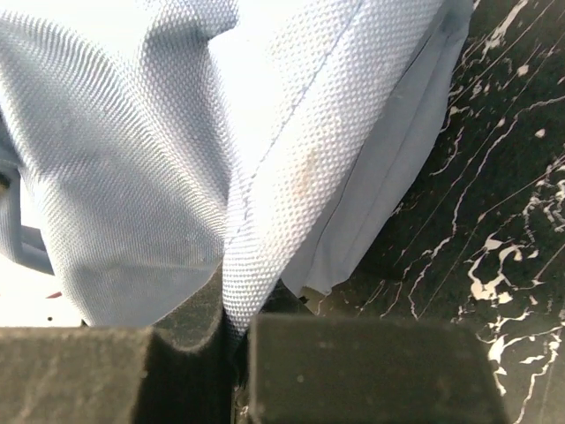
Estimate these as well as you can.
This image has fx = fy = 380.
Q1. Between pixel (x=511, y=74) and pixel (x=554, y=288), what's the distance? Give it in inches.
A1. 5.7 inches.

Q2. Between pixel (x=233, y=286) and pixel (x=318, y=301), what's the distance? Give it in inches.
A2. 10.9 inches.

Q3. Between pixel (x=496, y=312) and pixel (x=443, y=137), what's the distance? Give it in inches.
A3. 5.2 inches.

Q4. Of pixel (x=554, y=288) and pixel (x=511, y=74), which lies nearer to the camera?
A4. Pixel (x=554, y=288).

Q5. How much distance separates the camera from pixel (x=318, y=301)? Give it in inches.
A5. 14.2 inches.

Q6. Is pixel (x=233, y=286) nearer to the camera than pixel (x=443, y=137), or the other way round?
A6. Pixel (x=233, y=286).

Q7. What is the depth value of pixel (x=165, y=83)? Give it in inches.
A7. 5.0 inches.

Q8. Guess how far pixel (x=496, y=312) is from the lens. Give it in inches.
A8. 9.3 inches.

